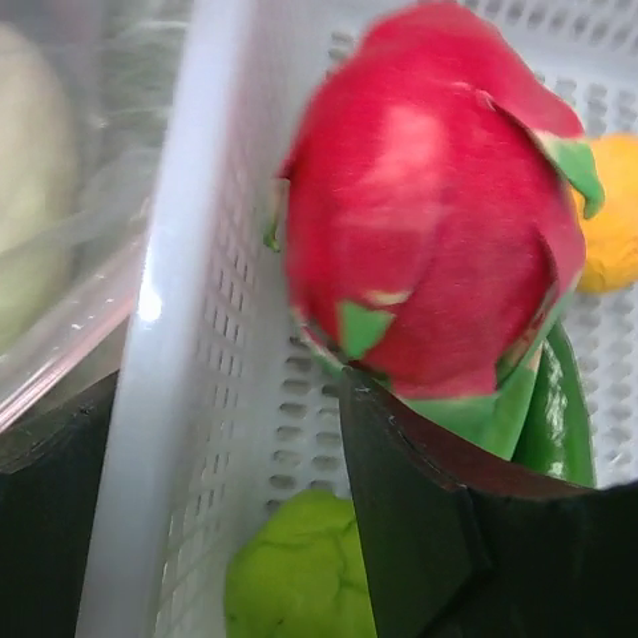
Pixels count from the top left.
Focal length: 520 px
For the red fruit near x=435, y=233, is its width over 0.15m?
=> No
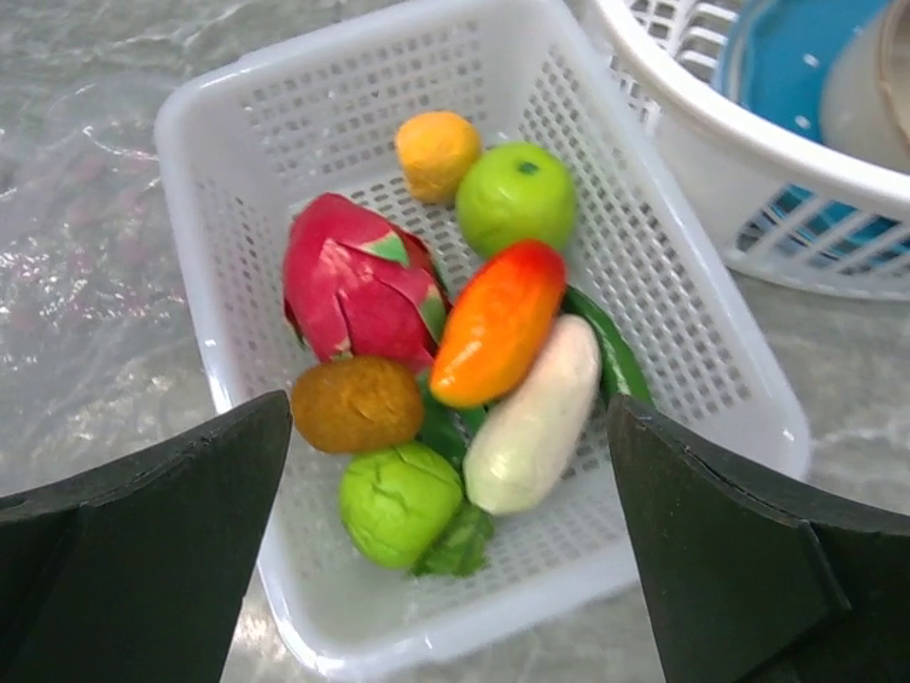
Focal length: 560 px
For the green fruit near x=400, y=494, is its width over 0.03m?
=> Yes
